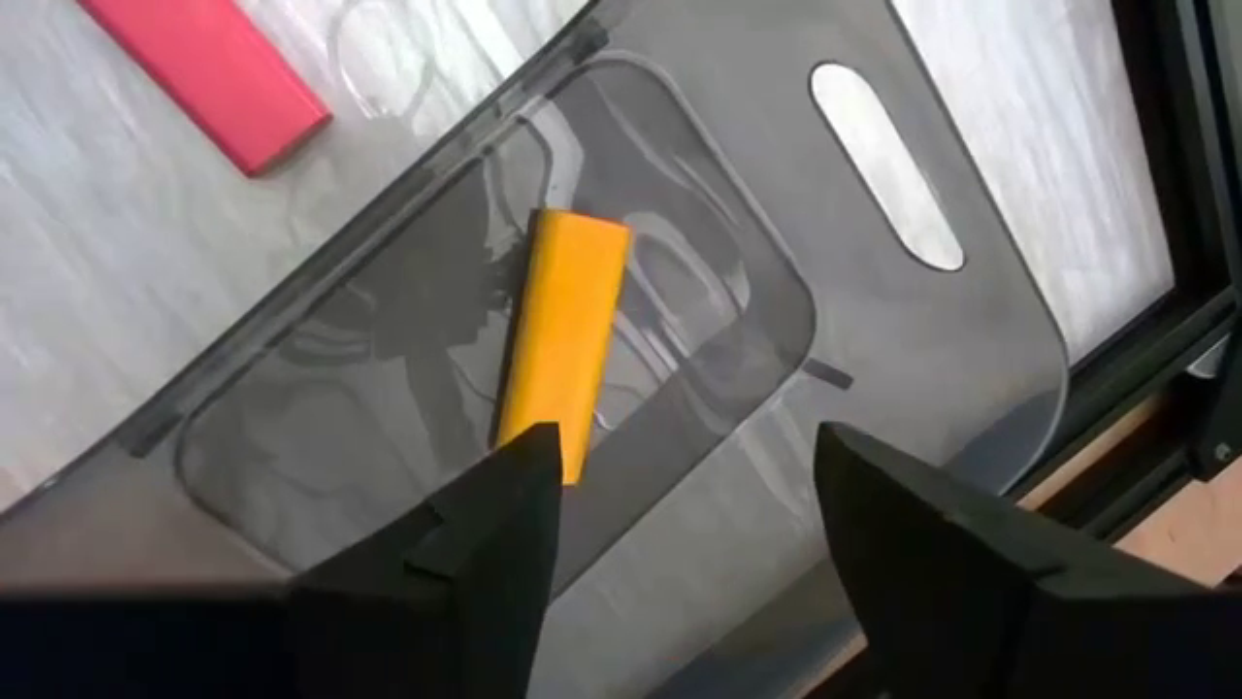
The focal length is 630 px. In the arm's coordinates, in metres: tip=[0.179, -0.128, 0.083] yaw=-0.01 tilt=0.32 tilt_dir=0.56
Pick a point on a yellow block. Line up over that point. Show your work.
Yellow block: pixel (559, 336)
Going straight down, the gripper lands at: (589, 369)
Gap right in the image ≈ -0.008 m
Gap up in the image ≈ 0.010 m
Image right, in the arm's axes = (cos(yaw), sin(yaw)) = (cos(-0.01), sin(-0.01)) = (1.000, -0.010)
Image up, in the arm's axes = (-sin(yaw), cos(yaw)) = (0.010, 1.000)
Move = gap right × image right + gap up × image up = -0.008 × (1.000, -0.010) + 0.010 × (0.010, 1.000) = (-0.008, 0.010) m
Goal = tip + move = (0.179, -0.128) + (-0.008, 0.010) = (0.171, -0.118) m
Length of the move = √((-0.008)² + 0.010²) = 0.013 m
Lined up before the move (within 0.02 m)? 0.013 < 0.02, so yes
